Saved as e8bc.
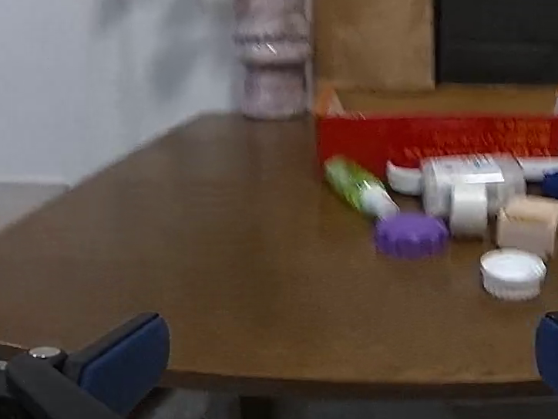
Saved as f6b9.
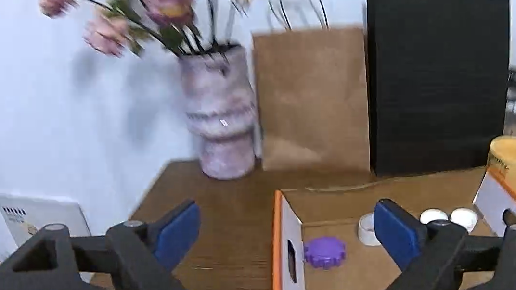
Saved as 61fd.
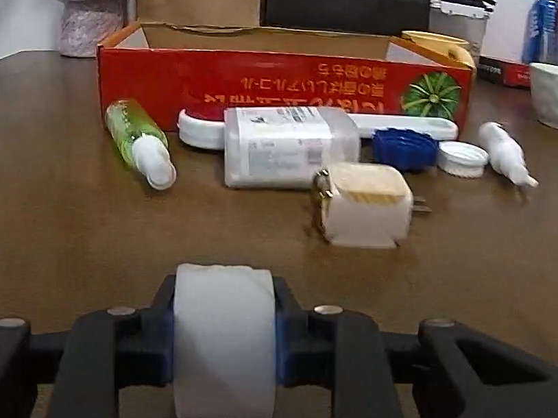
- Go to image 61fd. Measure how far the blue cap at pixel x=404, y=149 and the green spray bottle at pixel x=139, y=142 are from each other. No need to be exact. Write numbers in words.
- nineteen centimetres
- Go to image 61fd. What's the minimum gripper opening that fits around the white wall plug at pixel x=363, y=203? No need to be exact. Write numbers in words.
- five centimetres
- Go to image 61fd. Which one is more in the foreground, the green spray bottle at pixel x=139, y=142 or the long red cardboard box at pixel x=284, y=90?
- the green spray bottle
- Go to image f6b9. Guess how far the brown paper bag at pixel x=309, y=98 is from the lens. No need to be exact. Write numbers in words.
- sixty-five centimetres
